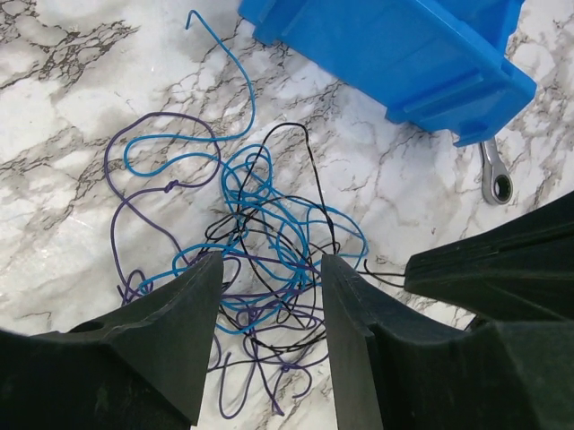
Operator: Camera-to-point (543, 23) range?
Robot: 428 mm.
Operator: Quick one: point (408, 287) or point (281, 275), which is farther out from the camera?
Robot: Point (281, 275).
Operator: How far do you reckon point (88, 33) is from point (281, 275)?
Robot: 211 mm.
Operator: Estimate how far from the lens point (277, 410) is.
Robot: 271 mm.
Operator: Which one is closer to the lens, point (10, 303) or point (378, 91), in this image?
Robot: Point (10, 303).
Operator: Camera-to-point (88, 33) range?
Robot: 224 mm.
